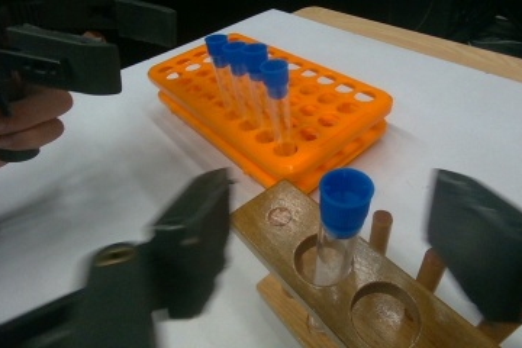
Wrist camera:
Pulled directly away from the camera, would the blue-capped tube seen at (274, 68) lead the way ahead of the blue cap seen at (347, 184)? yes
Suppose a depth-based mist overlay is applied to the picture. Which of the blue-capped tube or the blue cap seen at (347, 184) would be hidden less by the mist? the blue cap
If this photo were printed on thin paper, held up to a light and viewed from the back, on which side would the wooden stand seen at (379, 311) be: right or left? left
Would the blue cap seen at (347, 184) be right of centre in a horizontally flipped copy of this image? no
